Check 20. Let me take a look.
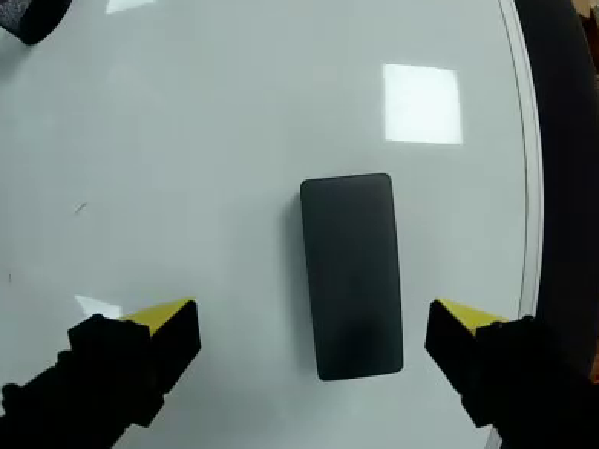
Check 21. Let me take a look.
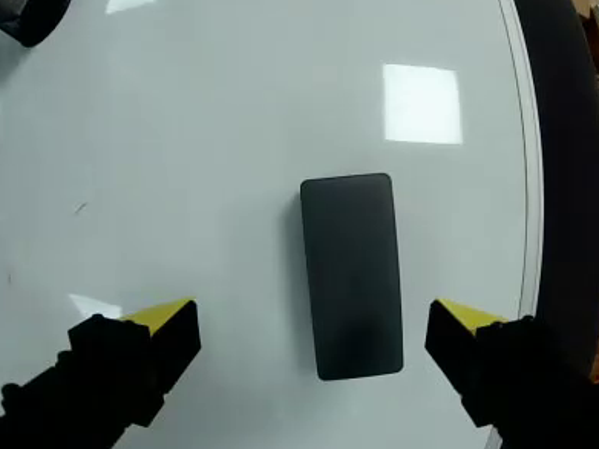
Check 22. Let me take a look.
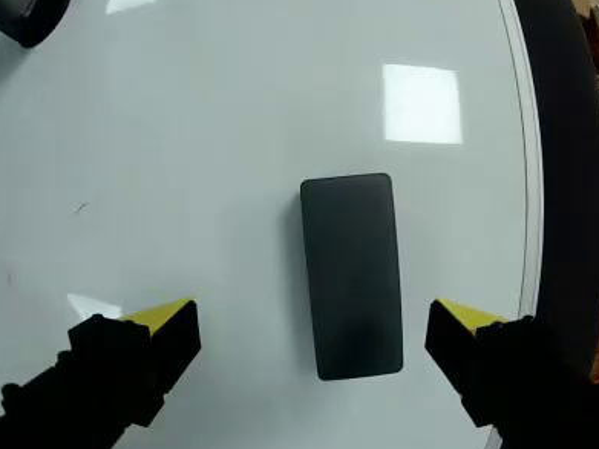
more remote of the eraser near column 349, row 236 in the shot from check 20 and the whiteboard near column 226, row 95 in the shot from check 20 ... The whiteboard.
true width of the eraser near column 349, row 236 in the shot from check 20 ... 0.046 metres.
